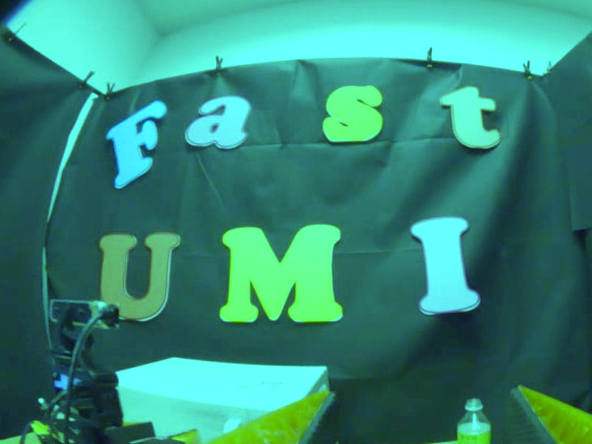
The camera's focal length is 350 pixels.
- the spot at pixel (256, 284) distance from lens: 38 in.
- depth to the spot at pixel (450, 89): 41 in.
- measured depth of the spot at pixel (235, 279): 39 in.
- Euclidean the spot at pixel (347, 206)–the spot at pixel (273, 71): 27 in.
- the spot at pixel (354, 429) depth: 29 in.
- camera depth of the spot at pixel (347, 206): 39 in.
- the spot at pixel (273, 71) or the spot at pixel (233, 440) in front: The spot at pixel (233, 440).
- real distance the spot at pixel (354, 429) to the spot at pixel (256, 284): 21 in.
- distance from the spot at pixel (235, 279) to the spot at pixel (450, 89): 40 in.
